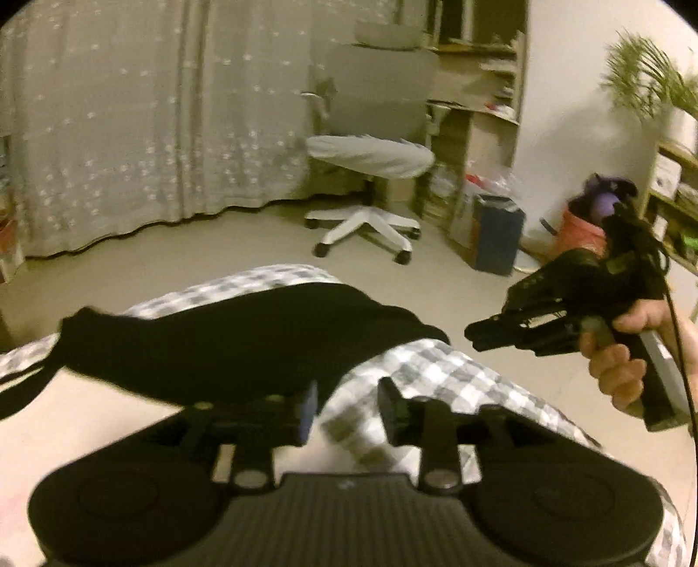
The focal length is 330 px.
viewer distance to the black garment at <244, 340> (millimetres) = 209
the checked bed cover at <436, 375> range from camera (millimetres) = 224
the spot at <434, 319> depth value (millimetres) = 1012
the spot at <520, 195>/the spot at <507, 504> closer to camera = spot at <507, 504>
line length the spot at <434, 319> to the checked bed cover at <436, 375> (millimetres) = 817
the spot at <537, 402> depth (millimetres) = 219
